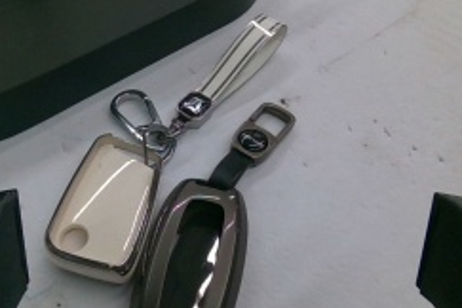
Does a tool sliding straight from the white key fob near (101, 217) to the dark glossy key fob near (187, 282) move toward the image's right edge? Answer: yes
The dark glossy key fob near (187, 282) is not as close as the white key fob near (101, 217) to which side edge of the photo, right or left? Answer: left
